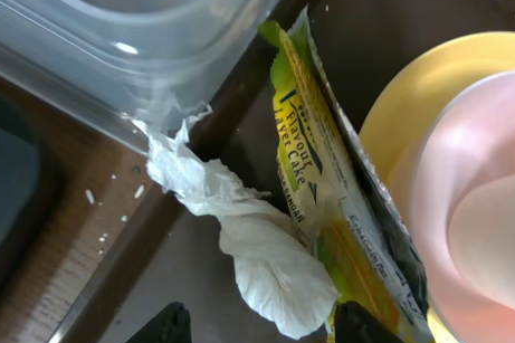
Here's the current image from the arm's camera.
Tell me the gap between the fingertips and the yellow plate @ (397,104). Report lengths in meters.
About 0.123m
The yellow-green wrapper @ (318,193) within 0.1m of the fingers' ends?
Yes
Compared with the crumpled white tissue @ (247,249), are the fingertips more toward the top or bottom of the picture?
Bottom
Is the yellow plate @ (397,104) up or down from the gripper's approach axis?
Up
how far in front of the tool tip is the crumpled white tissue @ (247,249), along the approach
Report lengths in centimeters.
About 4.1cm
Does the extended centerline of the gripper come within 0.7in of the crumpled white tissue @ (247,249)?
Yes
